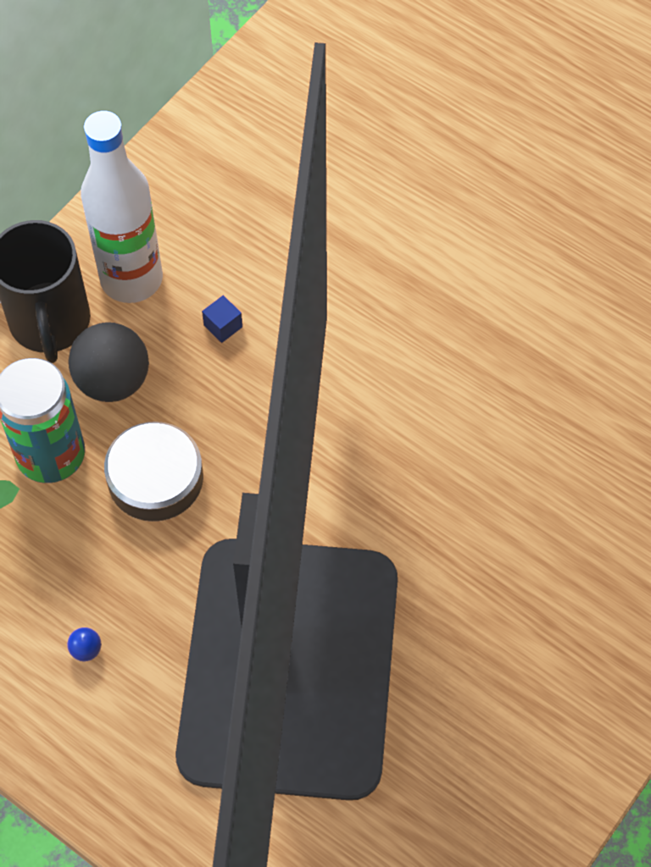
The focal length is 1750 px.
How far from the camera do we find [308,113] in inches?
46.75

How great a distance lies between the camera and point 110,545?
152.7 centimetres

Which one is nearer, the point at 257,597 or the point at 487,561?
the point at 257,597

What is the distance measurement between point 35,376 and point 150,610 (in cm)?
22.3

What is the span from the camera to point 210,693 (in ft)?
4.772

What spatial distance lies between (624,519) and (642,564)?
45mm

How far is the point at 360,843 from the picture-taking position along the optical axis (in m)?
1.406

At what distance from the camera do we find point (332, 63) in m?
1.771

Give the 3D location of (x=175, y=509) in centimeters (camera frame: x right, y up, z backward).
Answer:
(-13.1, -6.6, -152.2)

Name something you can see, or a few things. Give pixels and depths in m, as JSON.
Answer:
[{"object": "can", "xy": [153, 471], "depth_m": 1.521}, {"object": "cube", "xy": [222, 318], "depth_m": 1.602}]

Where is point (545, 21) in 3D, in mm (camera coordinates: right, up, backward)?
(226, 423, -1795)

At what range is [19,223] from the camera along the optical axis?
1558 mm

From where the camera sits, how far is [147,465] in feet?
5.000

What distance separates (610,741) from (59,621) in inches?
18.68

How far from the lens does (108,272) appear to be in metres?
1.601

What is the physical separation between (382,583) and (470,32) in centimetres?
62.0

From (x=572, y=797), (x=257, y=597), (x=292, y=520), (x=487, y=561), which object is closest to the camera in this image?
(x=257, y=597)

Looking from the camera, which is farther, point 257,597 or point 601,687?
point 601,687
